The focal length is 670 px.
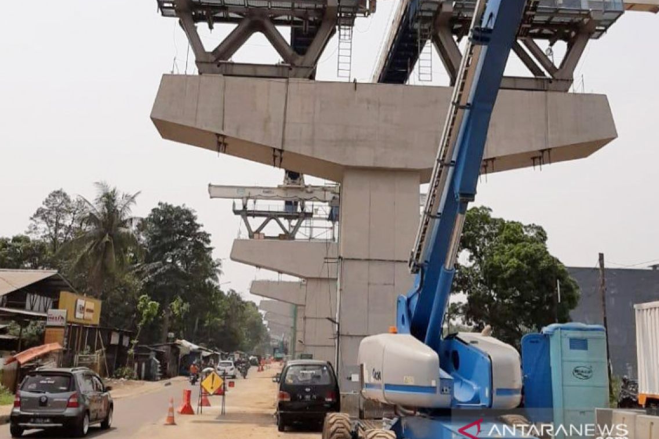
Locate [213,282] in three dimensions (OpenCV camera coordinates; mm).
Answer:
(-13109, 7130, 75168)

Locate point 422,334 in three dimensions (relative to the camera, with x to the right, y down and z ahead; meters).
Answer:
(1.45, 1.79, 10.38)

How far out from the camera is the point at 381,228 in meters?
17.8

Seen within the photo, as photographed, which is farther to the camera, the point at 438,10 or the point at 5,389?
the point at 5,389

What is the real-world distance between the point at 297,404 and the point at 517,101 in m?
9.84

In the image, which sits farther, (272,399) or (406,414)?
(272,399)

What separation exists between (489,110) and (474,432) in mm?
4438

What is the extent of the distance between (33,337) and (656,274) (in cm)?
4950

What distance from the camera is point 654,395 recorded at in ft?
40.8

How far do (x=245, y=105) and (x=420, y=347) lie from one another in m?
10.6

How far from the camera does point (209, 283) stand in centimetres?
7461

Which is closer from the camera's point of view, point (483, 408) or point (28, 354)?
point (483, 408)

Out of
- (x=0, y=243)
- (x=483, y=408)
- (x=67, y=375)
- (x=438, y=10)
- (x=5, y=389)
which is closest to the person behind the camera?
(x=483, y=408)

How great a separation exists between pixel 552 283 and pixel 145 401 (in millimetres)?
21423

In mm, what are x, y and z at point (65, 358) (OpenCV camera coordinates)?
(-12467, 6585, 31556)

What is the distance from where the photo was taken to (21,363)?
89.1 ft

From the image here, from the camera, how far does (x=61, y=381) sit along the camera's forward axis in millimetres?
15493

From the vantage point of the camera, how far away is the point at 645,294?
5695 cm

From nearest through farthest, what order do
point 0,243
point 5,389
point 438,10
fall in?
point 438,10, point 5,389, point 0,243

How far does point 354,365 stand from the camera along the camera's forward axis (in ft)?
58.0

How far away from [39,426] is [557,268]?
27.8 m

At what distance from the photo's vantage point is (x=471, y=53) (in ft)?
30.7
